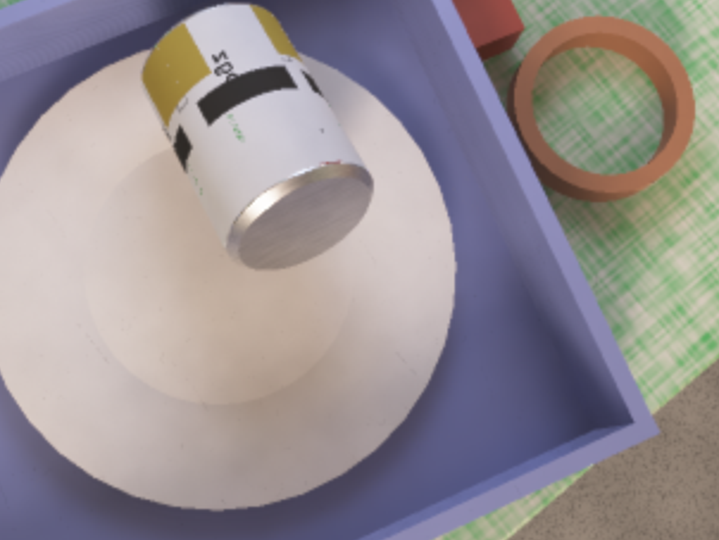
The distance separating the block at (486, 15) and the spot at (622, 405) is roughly 207 millimeters.
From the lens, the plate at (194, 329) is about 692 millimeters away.
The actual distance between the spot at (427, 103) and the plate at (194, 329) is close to 169 millimeters.
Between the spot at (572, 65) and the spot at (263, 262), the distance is 216 millimeters.
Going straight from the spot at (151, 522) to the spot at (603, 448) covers 218 millimeters.
